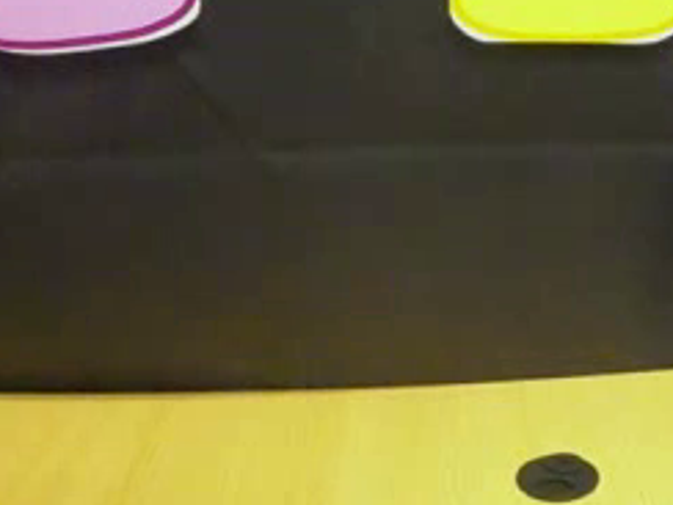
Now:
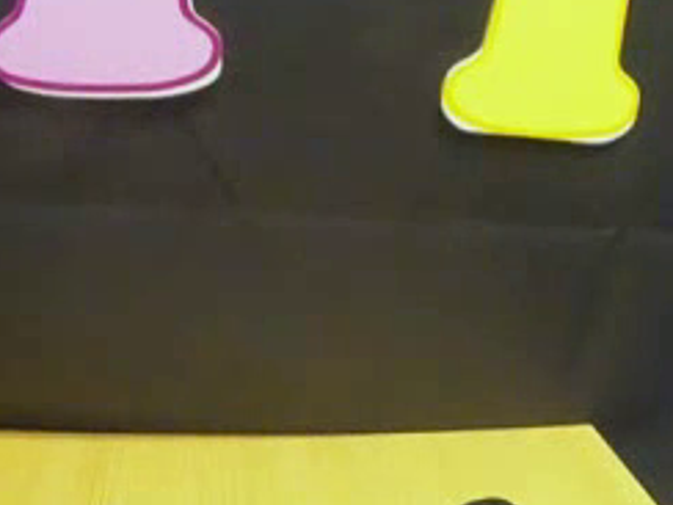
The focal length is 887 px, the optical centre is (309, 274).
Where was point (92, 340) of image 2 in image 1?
[139, 299]
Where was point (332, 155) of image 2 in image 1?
[345, 85]
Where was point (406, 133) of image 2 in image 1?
[426, 52]
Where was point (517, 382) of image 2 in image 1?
[604, 320]
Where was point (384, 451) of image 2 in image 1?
[460, 403]
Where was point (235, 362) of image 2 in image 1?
[288, 314]
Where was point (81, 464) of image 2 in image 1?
[142, 426]
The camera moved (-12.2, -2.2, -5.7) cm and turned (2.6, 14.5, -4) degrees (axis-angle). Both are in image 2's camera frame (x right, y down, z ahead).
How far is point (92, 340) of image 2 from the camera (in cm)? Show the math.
Match in image 1: (139, 299)
Lens distortion: too large to triangulate
Depth by eye ≈ 64.6 cm
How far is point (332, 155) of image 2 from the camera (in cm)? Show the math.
Match in image 1: (345, 85)
Lens distortion: too large to triangulate
Depth by eye ≈ 59.4 cm
